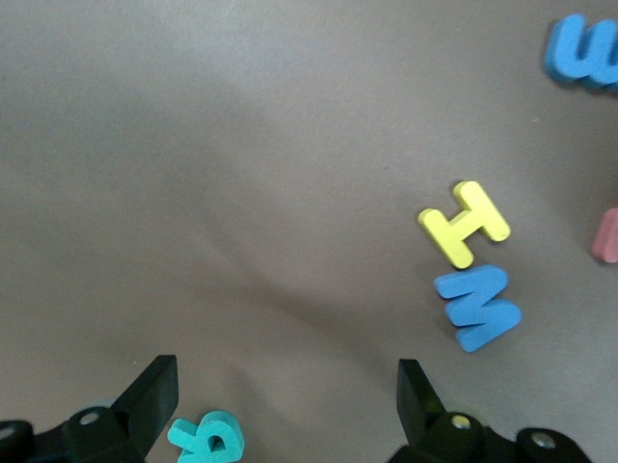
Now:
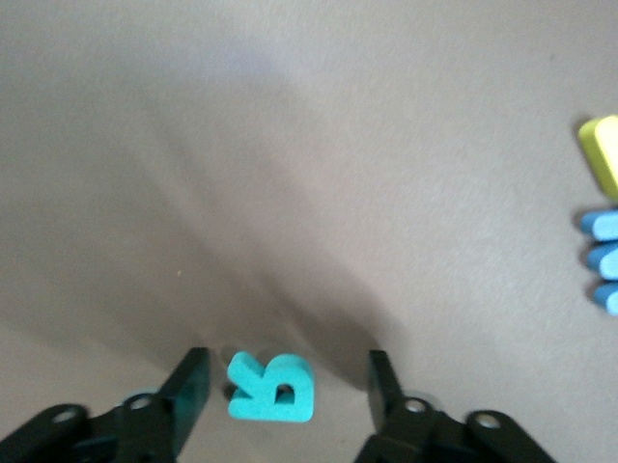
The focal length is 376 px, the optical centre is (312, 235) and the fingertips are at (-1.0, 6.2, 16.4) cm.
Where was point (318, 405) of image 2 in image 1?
[247, 446]
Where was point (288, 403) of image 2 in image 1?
[221, 450]
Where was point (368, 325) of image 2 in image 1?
[282, 380]
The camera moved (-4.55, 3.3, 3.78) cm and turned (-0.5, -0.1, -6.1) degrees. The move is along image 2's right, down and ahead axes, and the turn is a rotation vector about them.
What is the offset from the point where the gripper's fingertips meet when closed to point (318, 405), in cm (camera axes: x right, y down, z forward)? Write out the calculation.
Match in image 1: (247, 446)
Lens distortion: small
Without the rotation = (247, 446) rotated by (0.5, 0.1, 6.1) degrees = (226, 434)
Shift in x = 226 - 318 = -92 px
Pixels from centre = 226 - 312 = -86 px
Depth = (focal length · move right - pixels from centre · move ahead) / shift = (376 · (-4.55) - (-86) · 3.78) / (-92) = (-1710.8 - (-325.08)) / (-92) = -1385.72 / (-92) = 15.1 cm
Right of the camera = (x - centre x) · depth / focal length = (318 - 312) · 15.1 / 376 = 0.2 cm
Down from the camera = (y - centre y) · depth / focal length = (405 - 235) · 15.1 / 376 = 6.8 cm
From the fingertips = (right, down, depth) - fingertips = (0.2, 6.8, 15.1) - (-1.0, 6.2, 16.4) = (1.2, 0.6, -1.3) cm
Is that point where the fingertips would close? yes
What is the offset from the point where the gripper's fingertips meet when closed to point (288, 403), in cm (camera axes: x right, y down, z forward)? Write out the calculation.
Match in image 1: (221, 450)
Lens distortion: small
Without the rotation = (221, 450) rotated by (0.5, 0.1, 6.1) degrees = (200, 435)
Shift in x = 200 - 288 = -88 px
Pixels from centre = 200 - 312 = -112 px
Depth = (focal length · move right - pixels from centre · move ahead) / shift = (376 · (-4.55) - (-112) · 3.78) / (-88) = (-1710.8 - (-423.36)) / (-88) = -1287.44 / (-88) = 14.6 cm
Right of the camera = (x - centre x) · depth / focal length = (288 - 312) · 14.6 / 376 = -0.9 cm
Down from the camera = (y - centre y) · depth / focal length = (403 - 235) · 14.6 / 376 = 6.5 cm
From the fingertips = (right, down, depth) - fingertips = (-0.9, 6.5, 14.6) - (-1.0, 6.2, 16.4) = (0.1, 0.3, -1.8) cm
Is that point where the fingertips would close? yes
